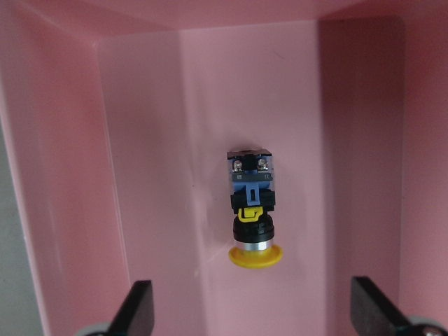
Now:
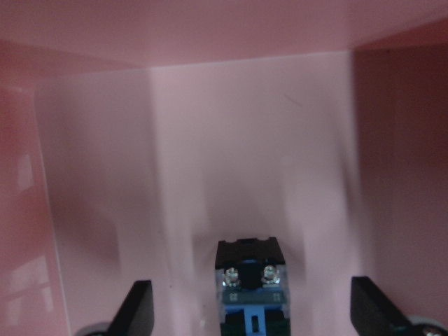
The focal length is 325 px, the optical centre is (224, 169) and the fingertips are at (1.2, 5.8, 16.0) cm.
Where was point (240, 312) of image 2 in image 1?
[243, 187]
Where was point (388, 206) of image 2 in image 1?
[342, 128]
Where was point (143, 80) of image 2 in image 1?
[175, 39]
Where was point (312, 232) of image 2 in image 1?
[289, 145]
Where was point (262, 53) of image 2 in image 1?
[257, 21]
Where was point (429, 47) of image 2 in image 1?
[370, 19]
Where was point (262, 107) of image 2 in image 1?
[258, 59]
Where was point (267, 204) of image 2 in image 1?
[260, 126]
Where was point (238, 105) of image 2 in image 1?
[241, 57]
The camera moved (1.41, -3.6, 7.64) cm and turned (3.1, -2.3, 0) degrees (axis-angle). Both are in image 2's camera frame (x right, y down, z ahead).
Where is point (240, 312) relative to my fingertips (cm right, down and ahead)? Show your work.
In image 1: (243, 187)
Lens distortion: small
Without the rotation = (243, 187) rotated by (-3.1, 2.3, 0) degrees = (256, 205)
Shift in y = 205 − 312 = -107 px
Pixels from centre = 205 − 169 = 36 px
Depth = (focal length × move down − pixels from centre × move ahead) ÷ shift = (325 × (-3.6) − 36 × 7.64) ÷ (-107) = (-1170 − 275.04) ÷ (-107) = -1445.04 ÷ (-107) = 13.5 cm
Right of the camera = (x − centre x) × depth ÷ focal length = (240 − 224) × 13.5 ÷ 325 = 0.7 cm
Down from the camera = (y − centre y) × depth ÷ focal length = (312 − 169) × 13.5 ÷ 325 = 5.9 cm
Offset = (right, down, depth) − fingertips = (0.7, 5.9, 13.5) − (1.2, 5.8, 16.0) = (-0.5, 0.1, -2.5) cm
Is that point where the fingertips would close? maybe
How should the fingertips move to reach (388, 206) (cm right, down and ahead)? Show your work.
In image 1: (342, 128)
Lens distortion: small
Without the rotation = (342, 128) rotated by (-3.1, 2.3, 0) degrees = (356, 145)
Shift in y = 145 − 206 = -61 px
Pixels from centre = 145 − 169 = -24 px
Depth = (focal length × move down − pixels from centre × move ahead) ÷ shift = (325 × (-3.6) − (-24) × 7.64) ÷ (-61) = (-1170 − (-183.36)) ÷ (-61) = -986.64 ÷ (-61) = 16.2 cm
Right of the camera = (x − centre x) × depth ÷ focal length = (388 − 224) × 16.2 ÷ 325 = 8.2 cm
Down from the camera = (y − centre y) × depth ÷ focal length = (206 − 169) × 16.2 ÷ 325 = 1.8 cm
Offset = (right, down, depth) − fingertips = (8.2, 1.8, 16.2) − (1.2, 5.8, 16.0) = (7.0, -4.0, 0.2) cm
Is that point where the fingertips would close? no
